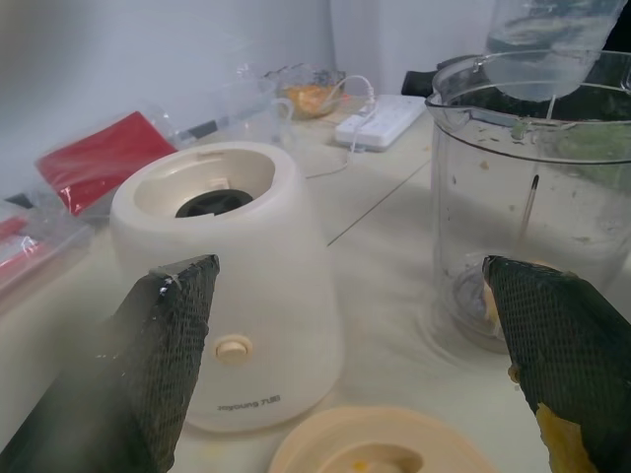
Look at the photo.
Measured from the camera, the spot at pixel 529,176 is 7.1 in away.
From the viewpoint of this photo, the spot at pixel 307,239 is 8.4 in away.
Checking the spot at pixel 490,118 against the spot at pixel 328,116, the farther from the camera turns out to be the spot at pixel 328,116.
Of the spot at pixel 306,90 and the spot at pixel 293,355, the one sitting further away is the spot at pixel 306,90.
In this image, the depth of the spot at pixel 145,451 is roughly 2.4 in.
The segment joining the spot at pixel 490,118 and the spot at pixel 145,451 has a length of 7.3 in.
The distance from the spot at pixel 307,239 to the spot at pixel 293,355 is 2.7 in.
